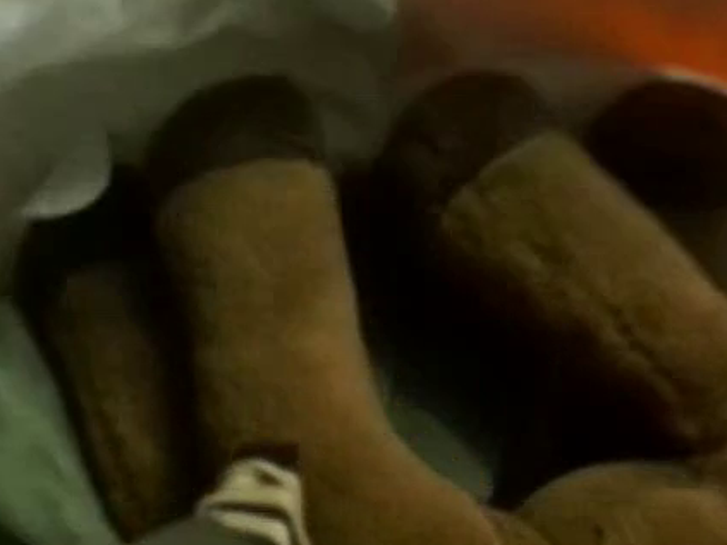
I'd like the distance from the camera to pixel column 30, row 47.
17.9 cm
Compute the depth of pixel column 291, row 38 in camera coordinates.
18.9 cm
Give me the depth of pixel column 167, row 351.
18.0 cm
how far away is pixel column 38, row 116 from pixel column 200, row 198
3.1 cm
